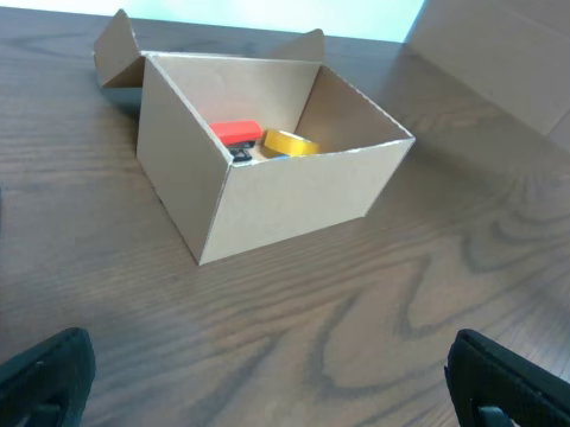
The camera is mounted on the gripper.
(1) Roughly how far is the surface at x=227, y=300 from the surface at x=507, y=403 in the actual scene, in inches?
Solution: 8.6 in.
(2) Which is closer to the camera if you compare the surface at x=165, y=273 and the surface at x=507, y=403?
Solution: The surface at x=507, y=403.
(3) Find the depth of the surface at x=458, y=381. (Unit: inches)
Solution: 3.6 in.
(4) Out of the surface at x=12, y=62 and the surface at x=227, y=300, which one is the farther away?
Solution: The surface at x=12, y=62.
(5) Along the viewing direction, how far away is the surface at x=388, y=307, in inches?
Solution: 12.8 in.
